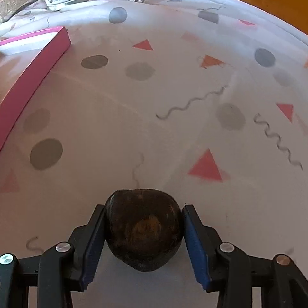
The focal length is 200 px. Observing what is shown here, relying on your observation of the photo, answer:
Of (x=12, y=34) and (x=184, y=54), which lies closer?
(x=184, y=54)

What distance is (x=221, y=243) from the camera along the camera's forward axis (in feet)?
0.263

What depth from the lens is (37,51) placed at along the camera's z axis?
0.735 feet

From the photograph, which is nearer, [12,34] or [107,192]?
[107,192]

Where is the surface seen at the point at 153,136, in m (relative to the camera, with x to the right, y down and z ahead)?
(0.000, -0.014, 0.159)

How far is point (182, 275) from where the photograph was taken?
11.0 centimetres

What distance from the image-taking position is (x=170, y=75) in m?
0.195

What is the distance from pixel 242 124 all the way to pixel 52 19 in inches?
14.30

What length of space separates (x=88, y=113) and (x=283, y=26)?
358 millimetres

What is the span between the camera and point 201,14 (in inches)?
8.88

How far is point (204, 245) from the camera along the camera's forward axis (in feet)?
0.256

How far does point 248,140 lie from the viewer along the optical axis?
161 mm

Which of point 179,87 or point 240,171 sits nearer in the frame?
point 240,171

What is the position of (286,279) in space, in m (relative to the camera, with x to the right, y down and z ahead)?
(0.053, 0.048, 0.052)

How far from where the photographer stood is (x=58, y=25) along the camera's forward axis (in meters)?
0.267

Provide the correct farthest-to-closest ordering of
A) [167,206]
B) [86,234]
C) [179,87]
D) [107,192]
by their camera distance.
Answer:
[179,87]
[107,192]
[167,206]
[86,234]

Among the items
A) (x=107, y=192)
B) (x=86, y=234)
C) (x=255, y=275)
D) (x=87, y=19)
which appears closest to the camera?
(x=255, y=275)

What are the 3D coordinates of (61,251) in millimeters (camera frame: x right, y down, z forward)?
(-38, 41, 69)

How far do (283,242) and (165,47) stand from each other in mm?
238

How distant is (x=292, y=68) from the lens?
0.658 feet

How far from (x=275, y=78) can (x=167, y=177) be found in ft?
0.626

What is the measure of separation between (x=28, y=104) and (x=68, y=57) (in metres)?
0.082
